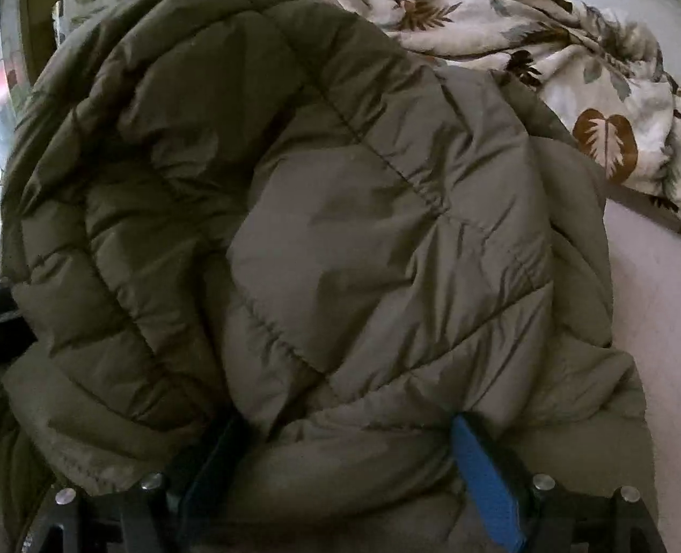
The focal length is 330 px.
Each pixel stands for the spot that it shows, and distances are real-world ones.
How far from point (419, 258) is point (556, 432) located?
0.089m

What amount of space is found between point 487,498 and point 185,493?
0.262 feet

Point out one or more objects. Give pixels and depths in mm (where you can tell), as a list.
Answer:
- jacket [338,215]: 107 mm
- crumpled leaf-print blanket [579,81]

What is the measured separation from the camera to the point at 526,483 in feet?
0.203

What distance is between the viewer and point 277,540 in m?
0.076

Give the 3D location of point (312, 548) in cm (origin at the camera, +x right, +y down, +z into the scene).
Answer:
(-0.9, 8.1, 7.5)

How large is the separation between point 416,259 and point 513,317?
1.50 inches

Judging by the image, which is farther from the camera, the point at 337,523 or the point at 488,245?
the point at 488,245

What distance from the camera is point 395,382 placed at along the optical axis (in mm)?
97

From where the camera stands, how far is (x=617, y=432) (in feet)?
0.309

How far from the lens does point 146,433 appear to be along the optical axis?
0.086 m

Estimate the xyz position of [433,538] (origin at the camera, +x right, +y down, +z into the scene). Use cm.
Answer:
(3.0, 8.1, 7.6)

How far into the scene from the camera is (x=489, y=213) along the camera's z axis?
0.106 meters

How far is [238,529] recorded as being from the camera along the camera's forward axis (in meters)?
0.075

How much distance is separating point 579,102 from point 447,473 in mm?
503

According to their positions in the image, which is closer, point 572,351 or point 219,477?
point 219,477

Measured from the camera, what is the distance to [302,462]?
0.294ft
